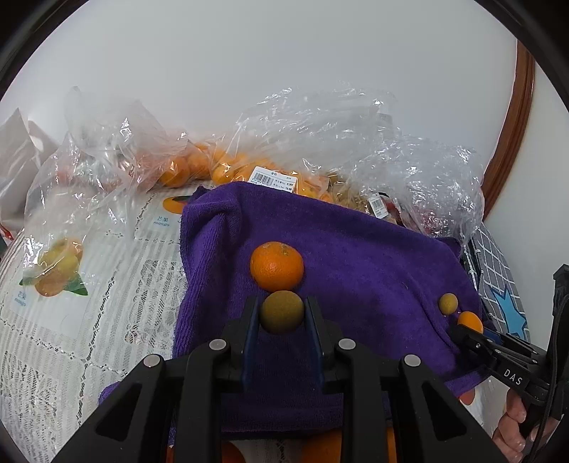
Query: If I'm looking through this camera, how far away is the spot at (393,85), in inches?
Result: About 11.1 inches.
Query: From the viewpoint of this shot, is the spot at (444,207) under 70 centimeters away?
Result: Yes
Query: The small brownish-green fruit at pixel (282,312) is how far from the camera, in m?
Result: The small brownish-green fruit at pixel (282,312) sits about 0.111 meters away.
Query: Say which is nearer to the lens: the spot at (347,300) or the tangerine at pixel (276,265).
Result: That would be the tangerine at pixel (276,265).
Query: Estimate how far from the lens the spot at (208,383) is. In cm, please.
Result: Estimated at 5.7 centimeters.
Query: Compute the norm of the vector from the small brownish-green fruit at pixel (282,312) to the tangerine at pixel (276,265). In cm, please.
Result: 5.0 centimeters or so.
